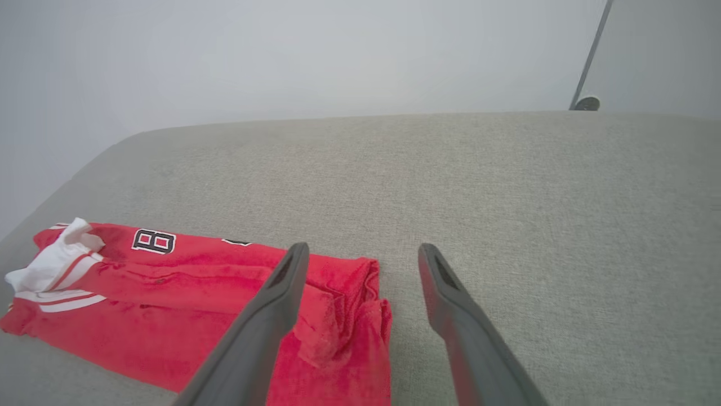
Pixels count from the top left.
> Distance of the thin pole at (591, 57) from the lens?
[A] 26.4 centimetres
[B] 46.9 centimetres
[B] 46.9 centimetres
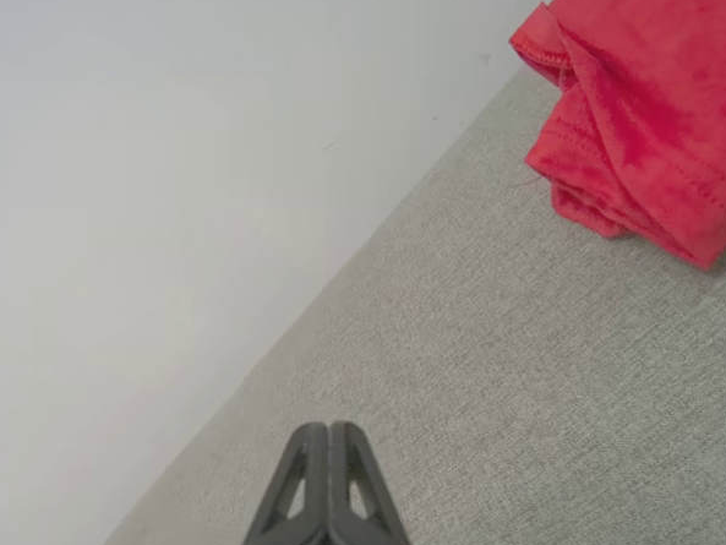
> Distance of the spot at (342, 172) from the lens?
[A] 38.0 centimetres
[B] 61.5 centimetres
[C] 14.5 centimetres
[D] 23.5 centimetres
[B] 61.5 centimetres
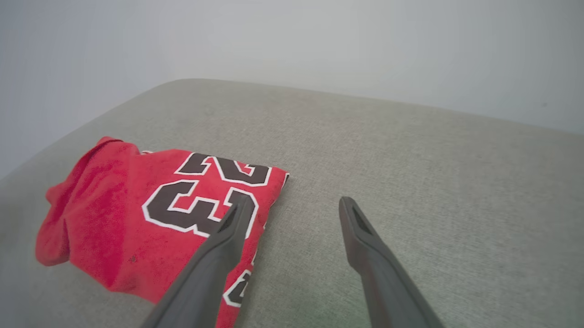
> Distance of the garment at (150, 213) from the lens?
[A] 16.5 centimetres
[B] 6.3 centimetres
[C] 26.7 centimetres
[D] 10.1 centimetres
[A] 16.5 centimetres
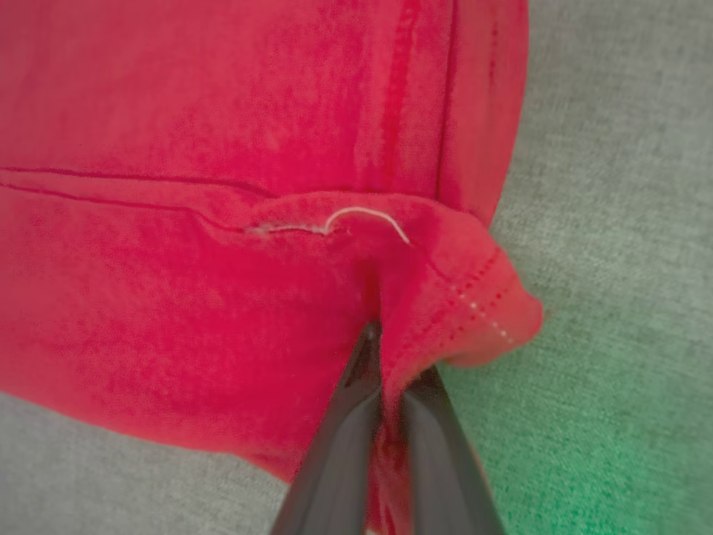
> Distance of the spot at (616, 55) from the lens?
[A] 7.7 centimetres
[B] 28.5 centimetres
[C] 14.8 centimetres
[A] 7.7 centimetres
